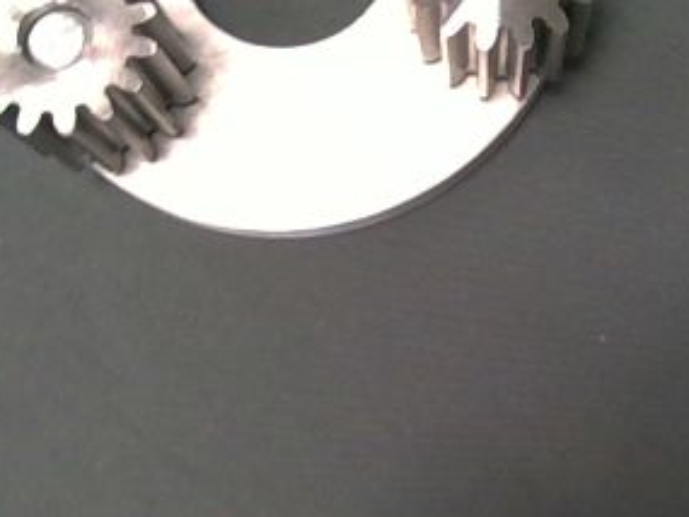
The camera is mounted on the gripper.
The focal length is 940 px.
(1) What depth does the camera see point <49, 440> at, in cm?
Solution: 21.8
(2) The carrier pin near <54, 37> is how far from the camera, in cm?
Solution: 20.7
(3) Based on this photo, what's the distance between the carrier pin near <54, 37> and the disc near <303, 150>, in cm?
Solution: 5.5
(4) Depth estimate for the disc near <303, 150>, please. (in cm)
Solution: 21.9
